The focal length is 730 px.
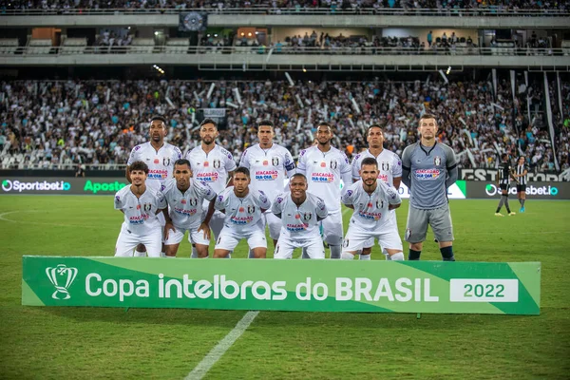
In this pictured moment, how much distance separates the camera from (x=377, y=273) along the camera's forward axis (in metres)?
7.32

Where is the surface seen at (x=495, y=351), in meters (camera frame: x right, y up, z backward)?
(1.83, -1.41, -6.33)

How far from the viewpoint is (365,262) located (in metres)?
7.33

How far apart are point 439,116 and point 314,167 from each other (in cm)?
3163

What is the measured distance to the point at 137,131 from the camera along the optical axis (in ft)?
131

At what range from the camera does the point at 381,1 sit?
47219 millimetres

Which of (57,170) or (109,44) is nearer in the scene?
(57,170)

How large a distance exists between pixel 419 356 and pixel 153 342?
7.82 feet

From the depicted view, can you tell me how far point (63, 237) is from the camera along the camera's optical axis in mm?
16188

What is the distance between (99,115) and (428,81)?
65.8 feet

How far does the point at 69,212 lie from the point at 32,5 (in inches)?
1141

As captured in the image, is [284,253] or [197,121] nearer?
[284,253]

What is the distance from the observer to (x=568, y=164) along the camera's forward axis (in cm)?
3691

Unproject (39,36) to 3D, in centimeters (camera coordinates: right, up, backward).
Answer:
(-1624, 1014, -4822)

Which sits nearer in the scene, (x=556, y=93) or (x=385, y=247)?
(x=385, y=247)

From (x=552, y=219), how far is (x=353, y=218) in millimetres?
13820

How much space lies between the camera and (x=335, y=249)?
10.2 m

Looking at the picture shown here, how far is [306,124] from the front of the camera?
39906 mm

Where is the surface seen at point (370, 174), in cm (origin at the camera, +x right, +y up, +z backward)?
(105, 19, -893)

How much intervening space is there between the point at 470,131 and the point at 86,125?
21.0 metres

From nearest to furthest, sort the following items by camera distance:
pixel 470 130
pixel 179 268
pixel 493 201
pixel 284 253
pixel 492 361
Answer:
pixel 492 361, pixel 179 268, pixel 284 253, pixel 493 201, pixel 470 130

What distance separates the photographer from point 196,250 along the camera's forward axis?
10172 millimetres

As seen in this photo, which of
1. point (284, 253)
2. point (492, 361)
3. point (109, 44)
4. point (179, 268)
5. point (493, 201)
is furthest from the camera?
point (109, 44)
